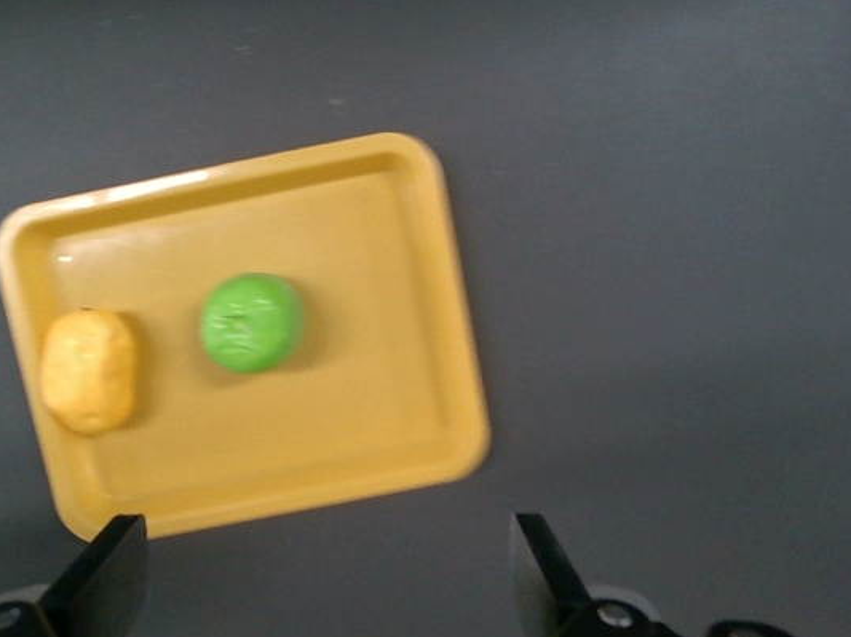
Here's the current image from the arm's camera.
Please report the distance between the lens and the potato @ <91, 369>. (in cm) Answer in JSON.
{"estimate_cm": 42.7}
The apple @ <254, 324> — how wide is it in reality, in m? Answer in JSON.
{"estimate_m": 0.073}
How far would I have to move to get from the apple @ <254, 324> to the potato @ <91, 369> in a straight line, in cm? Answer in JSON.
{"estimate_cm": 11.7}
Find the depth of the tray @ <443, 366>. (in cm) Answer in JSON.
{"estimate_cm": 47.6}
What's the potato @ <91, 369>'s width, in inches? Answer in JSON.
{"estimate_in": 2.6}
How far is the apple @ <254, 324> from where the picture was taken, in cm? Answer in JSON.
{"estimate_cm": 42.9}
